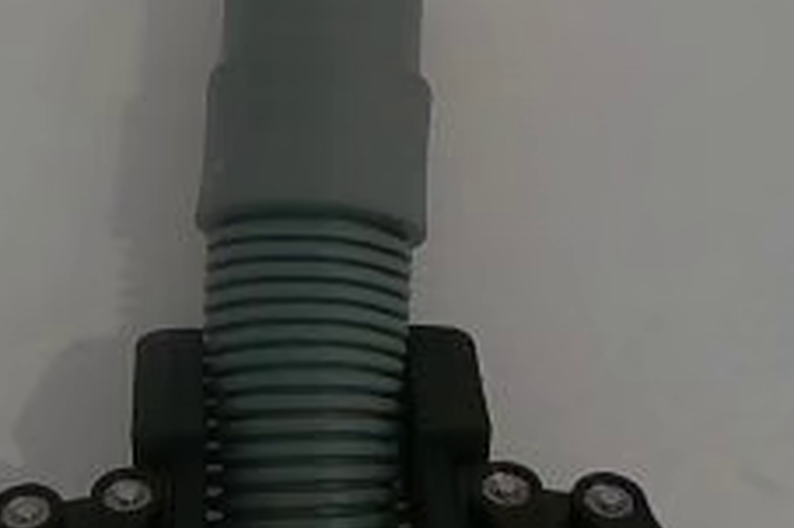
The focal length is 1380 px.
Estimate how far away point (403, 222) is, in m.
0.154
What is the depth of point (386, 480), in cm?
14.8
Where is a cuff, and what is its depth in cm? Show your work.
Pixel: (320, 92)
Endpoints: (219, 58), (418, 69)
Size in pixels = √((418 - 219)² + (69 - 58)²) = 199 px
Real size ≈ 2.3 cm
Distance = focal length × real size / size in pixels = 1380 × 2.3 / 199 = 15.9 cm
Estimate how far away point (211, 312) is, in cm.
15.3
